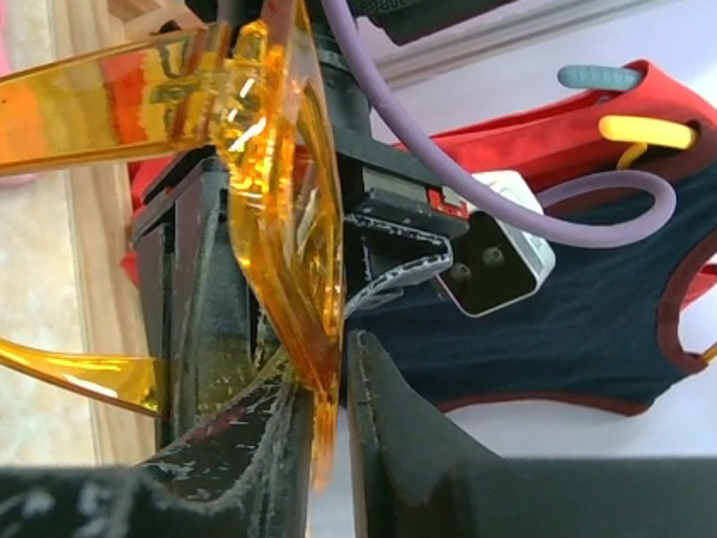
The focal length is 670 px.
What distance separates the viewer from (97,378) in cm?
17.5

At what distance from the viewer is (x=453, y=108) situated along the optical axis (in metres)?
0.843

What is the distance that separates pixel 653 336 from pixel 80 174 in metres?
0.475

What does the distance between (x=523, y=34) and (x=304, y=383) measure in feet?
2.608

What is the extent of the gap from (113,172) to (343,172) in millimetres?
363

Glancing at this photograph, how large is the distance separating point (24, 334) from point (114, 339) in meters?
0.065

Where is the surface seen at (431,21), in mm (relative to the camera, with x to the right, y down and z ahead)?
(27, -92, 247)

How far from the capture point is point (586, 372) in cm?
59.5

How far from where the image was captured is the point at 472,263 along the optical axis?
27.6cm

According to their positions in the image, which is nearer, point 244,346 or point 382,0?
point 244,346

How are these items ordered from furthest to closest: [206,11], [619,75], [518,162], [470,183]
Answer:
[518,162] > [619,75] > [206,11] > [470,183]

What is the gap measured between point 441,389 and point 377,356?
0.539m

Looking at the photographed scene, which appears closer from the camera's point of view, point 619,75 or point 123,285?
point 619,75

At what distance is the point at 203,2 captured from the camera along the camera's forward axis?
0.264 metres

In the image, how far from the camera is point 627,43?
2.521ft

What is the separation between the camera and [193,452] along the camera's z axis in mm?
83

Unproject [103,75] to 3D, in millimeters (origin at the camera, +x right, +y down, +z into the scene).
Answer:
(-37, -28, 95)

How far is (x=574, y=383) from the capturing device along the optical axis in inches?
23.98

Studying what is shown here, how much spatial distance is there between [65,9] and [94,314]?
260 millimetres

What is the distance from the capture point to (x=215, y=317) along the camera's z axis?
0.186m

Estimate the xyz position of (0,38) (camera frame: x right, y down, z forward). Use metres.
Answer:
(-0.261, -0.168, 0.477)

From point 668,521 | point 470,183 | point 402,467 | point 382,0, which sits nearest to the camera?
point 668,521

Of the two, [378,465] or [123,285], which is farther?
[123,285]
